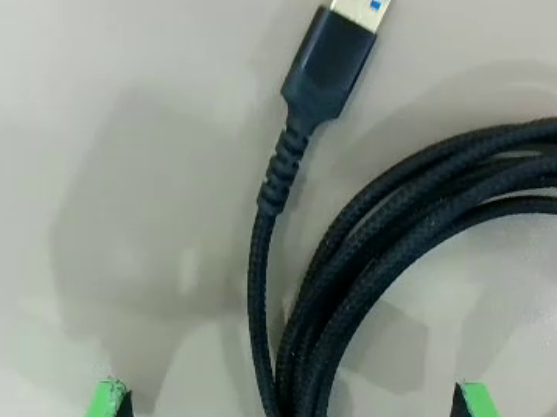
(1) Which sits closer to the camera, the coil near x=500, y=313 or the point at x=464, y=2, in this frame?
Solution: The point at x=464, y=2.
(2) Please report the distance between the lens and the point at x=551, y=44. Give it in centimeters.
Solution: 12.3 cm.
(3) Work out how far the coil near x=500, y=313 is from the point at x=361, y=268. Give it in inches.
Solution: 1.8 in.
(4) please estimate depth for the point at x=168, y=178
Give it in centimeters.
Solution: 12.7 cm.
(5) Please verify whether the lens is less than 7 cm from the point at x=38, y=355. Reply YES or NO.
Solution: NO.
